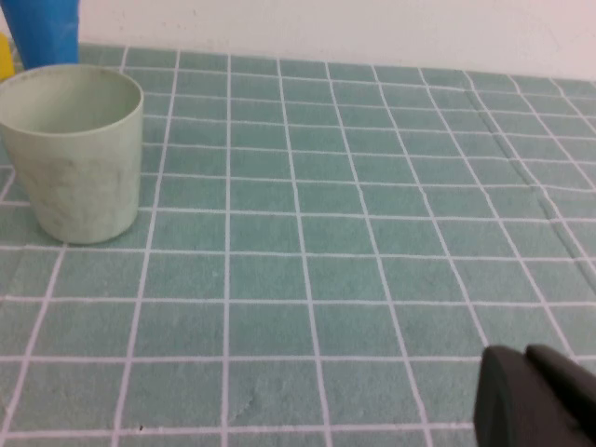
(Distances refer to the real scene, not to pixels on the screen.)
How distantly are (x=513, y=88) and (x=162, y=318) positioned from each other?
18.43 inches

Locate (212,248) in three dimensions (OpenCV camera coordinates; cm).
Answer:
(-5.1, 1.1, 36.6)

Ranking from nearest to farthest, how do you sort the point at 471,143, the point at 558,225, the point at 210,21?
the point at 558,225, the point at 471,143, the point at 210,21

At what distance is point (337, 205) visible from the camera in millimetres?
417

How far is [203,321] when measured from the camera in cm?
31.9

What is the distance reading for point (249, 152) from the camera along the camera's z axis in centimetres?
45.8

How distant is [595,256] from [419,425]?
211 mm

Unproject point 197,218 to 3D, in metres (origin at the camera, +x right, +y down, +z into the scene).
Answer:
(-0.064, -0.009, 0.386)

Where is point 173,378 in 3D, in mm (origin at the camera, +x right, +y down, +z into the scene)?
(-60, 75, 289)

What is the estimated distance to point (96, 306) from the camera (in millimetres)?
318

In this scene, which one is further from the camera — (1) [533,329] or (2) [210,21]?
(2) [210,21]

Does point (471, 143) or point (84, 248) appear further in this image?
point (471, 143)

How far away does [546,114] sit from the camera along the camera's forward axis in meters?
0.57

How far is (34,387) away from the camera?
0.28 m

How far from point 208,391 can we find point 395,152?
0.28 meters

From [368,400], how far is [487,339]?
9.1 centimetres

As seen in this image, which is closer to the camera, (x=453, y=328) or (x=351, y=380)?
(x=351, y=380)

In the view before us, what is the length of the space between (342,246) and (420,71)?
12.34 inches

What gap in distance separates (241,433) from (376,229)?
183 millimetres

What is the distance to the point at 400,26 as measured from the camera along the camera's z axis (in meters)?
0.59

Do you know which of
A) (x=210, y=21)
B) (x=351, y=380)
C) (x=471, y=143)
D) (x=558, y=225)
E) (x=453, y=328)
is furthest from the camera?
(x=210, y=21)

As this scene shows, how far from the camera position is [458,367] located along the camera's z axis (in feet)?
1.04

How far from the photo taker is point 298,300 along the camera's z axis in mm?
340
